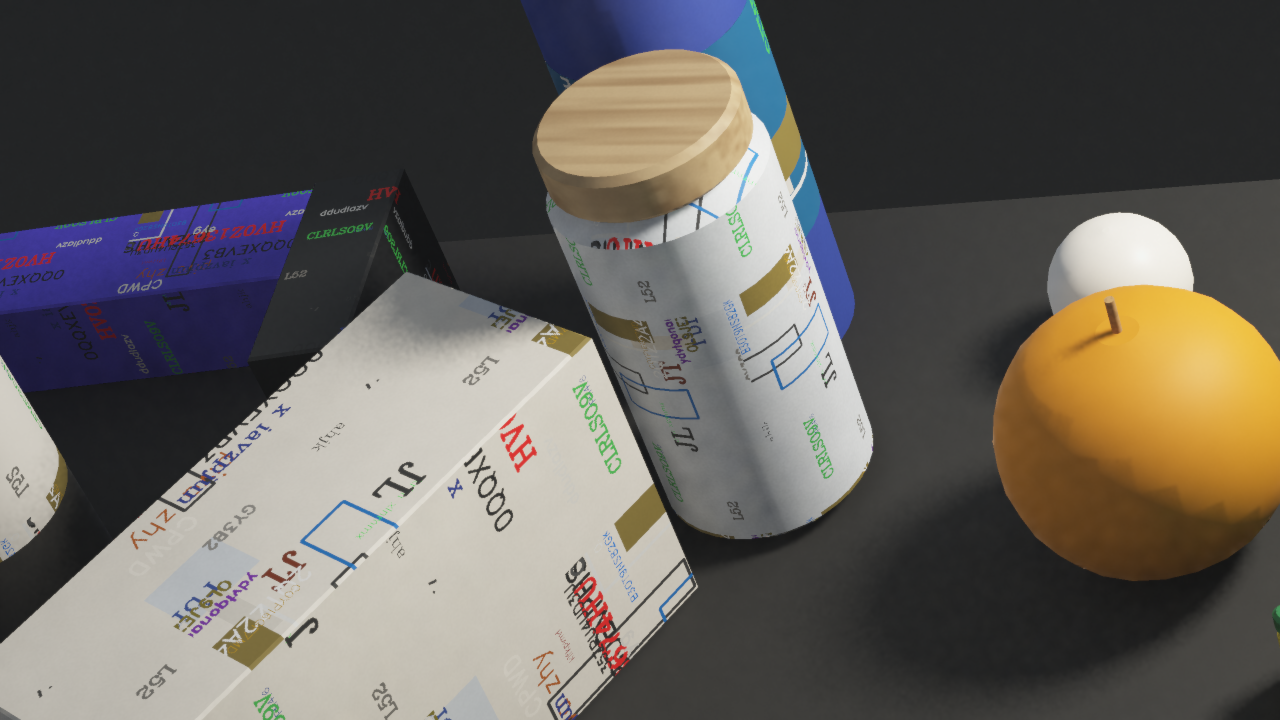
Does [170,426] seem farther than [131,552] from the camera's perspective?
Yes

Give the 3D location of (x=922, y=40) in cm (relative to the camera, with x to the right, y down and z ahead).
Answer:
(22.1, -25.0, 209.4)

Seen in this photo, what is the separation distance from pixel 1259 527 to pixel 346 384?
9.18 inches

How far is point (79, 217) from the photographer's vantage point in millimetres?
2287

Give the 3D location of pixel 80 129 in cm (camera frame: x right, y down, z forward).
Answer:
(-50.2, -20.7, 239.9)

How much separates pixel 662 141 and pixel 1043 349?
0.11 m

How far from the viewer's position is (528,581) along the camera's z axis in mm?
682

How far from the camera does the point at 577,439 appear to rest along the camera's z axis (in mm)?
681

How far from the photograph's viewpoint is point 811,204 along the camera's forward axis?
0.77m

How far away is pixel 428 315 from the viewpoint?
70.3 centimetres

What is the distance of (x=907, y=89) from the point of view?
205.1 centimetres

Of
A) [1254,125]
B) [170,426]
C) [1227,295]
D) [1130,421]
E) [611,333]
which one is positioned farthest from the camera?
[1254,125]

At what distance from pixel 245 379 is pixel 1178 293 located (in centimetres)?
33.4

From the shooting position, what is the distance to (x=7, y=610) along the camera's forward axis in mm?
781

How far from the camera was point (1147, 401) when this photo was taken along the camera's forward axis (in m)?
0.64

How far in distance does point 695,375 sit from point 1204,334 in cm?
13.1

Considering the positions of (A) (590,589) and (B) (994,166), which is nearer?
(A) (590,589)

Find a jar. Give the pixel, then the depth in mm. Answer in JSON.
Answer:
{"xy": [703, 292], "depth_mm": 677}
